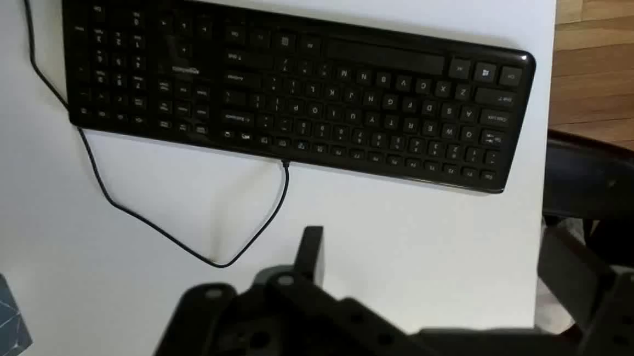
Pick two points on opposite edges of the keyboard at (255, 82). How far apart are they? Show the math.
Real size ≈ 44.9 cm
Edges: (65, 53), (522, 124)
Size in the image = √((522 − 65)² + (124 − 53)²) = 462 px
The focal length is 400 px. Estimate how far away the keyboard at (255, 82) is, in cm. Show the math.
Distance from the camera = focal length × real size / size in the image = 400 × 44.9 / 462 = 38.9 cm
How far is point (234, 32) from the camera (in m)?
0.377
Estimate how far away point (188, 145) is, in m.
0.438
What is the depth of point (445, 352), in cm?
8.9
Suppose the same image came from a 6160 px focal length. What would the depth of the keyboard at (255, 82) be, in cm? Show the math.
Distance from the camera = focal length × real size / size in the image = 6160 × 44.9 / 462 = 598.7 cm
